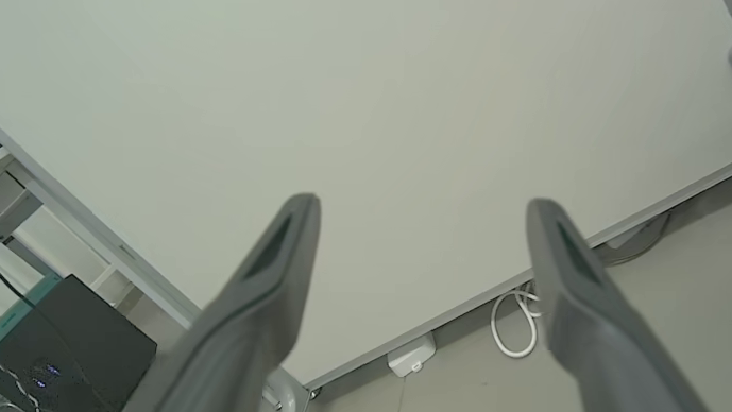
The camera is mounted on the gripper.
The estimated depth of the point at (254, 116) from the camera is 78.9 cm.
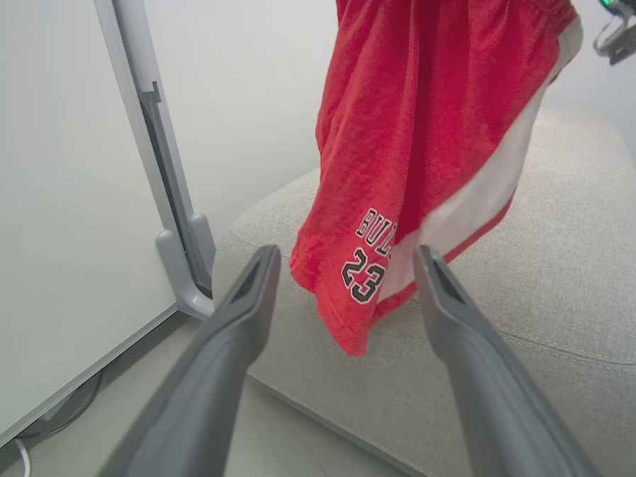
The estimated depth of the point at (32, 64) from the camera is 47.9 cm.
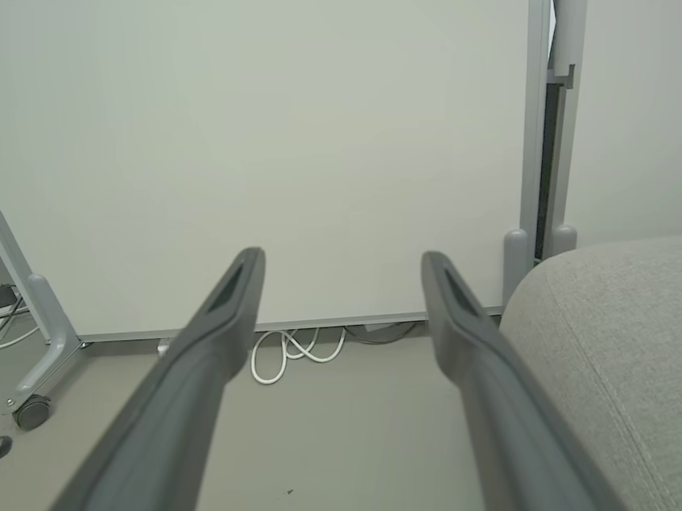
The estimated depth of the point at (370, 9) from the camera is 54.3 cm.
